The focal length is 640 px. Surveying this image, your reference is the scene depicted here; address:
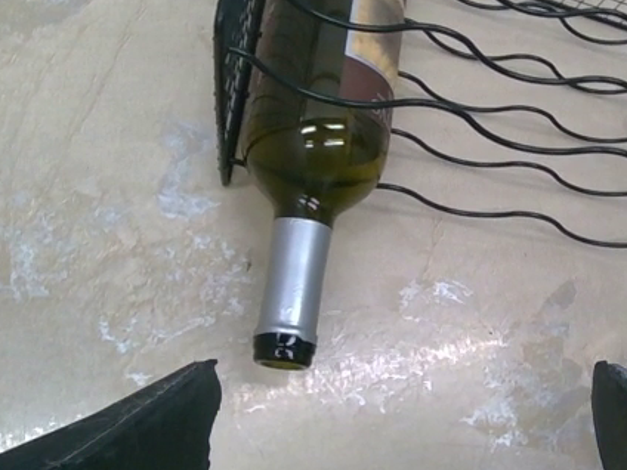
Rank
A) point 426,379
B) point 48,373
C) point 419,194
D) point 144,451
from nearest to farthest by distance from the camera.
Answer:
point 144,451 < point 48,373 < point 426,379 < point 419,194

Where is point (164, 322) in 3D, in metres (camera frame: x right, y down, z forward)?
(-0.074, 0.046, 0.347)

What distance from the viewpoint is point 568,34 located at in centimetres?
44.8

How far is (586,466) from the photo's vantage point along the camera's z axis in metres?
0.353

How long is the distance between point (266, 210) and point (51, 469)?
11.29 inches

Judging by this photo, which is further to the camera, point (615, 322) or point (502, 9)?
point (502, 9)

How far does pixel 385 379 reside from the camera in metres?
0.353

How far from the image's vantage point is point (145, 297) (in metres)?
0.350

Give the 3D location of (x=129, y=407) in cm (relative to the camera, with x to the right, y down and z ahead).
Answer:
(-3.1, 3.0, 11.8)

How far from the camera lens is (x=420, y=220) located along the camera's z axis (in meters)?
0.386

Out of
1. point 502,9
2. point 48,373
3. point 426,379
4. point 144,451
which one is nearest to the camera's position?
point 144,451

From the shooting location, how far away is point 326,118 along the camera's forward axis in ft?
1.021

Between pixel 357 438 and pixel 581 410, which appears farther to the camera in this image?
pixel 581 410

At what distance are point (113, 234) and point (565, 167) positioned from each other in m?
0.283

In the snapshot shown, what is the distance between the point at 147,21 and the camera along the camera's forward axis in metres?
0.400

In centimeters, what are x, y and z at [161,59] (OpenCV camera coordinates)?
(-8.4, -10.0, 39.4)

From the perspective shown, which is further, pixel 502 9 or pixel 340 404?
pixel 502 9

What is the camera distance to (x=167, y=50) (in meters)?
0.396

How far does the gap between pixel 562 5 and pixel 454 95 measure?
0.421 feet

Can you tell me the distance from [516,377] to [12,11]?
13.80 inches

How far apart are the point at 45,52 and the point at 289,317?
0.691 ft

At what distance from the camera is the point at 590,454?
355mm

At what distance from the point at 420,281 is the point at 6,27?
26.5 cm
